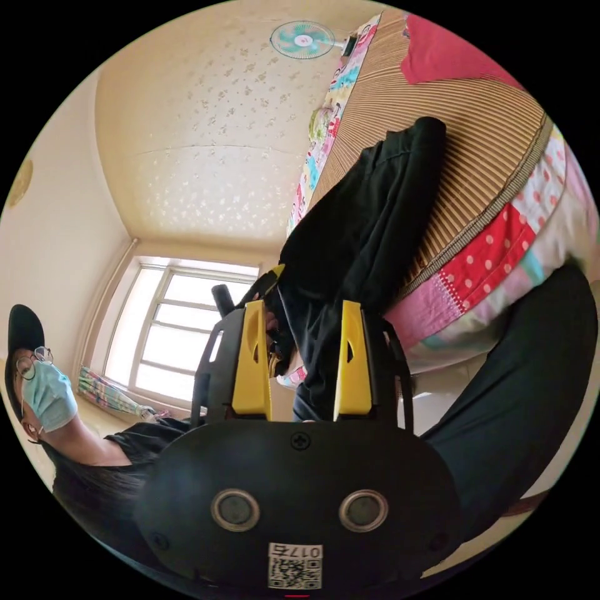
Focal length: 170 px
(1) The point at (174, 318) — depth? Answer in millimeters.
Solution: 1782 mm
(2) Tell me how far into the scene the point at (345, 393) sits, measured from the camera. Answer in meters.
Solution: 0.064 m
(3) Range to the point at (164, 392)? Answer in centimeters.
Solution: 139.9 cm
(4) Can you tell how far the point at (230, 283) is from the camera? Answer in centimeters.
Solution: 211.7 cm
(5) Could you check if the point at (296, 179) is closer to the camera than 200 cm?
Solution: yes
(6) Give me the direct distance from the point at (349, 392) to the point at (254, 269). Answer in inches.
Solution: 83.9 in
